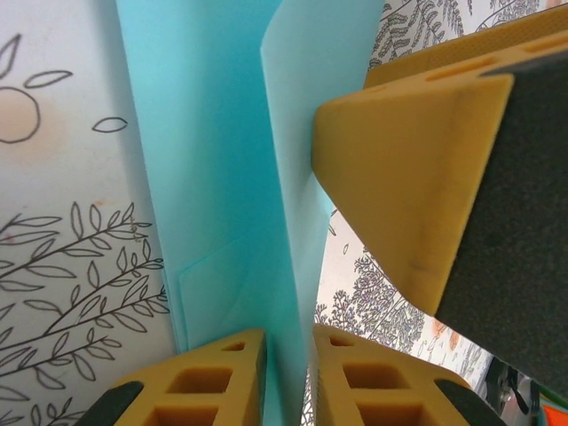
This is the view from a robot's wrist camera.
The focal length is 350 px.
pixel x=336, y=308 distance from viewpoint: 124 mm
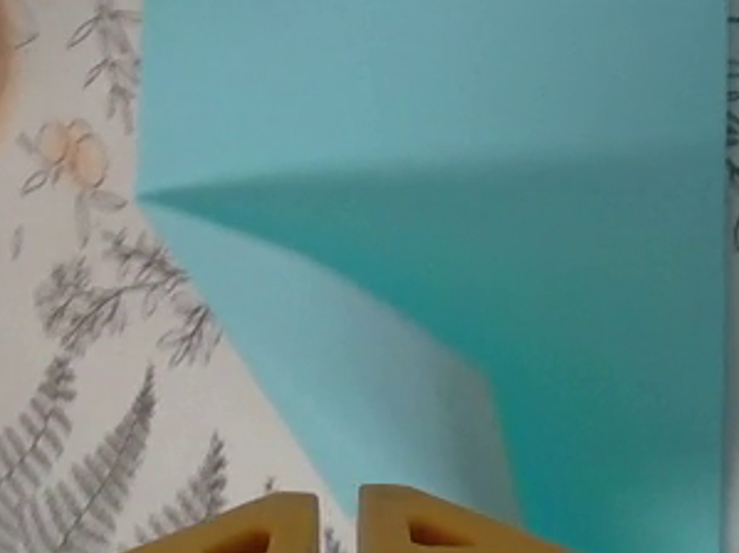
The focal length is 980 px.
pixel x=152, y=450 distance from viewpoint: 176 mm
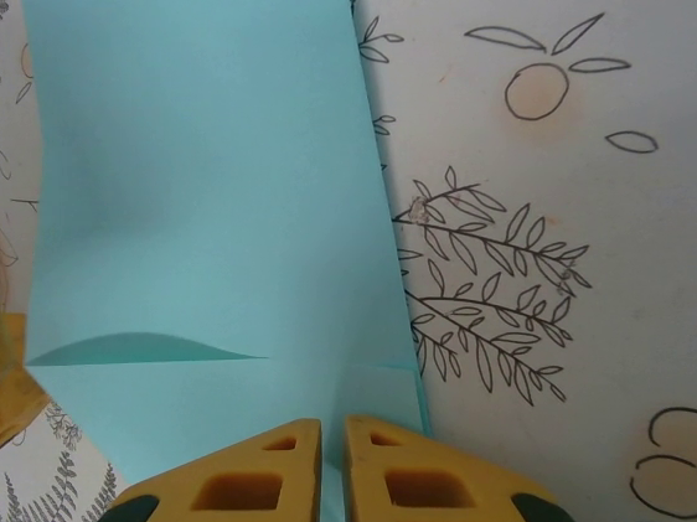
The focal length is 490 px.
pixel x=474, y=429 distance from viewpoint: 82 mm
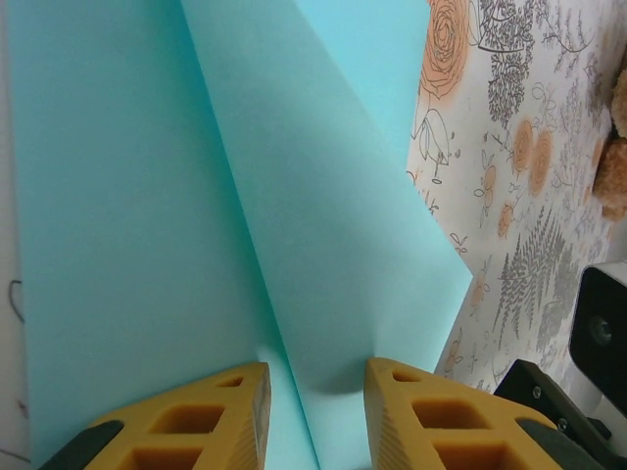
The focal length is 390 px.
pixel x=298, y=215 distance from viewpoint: 85 mm
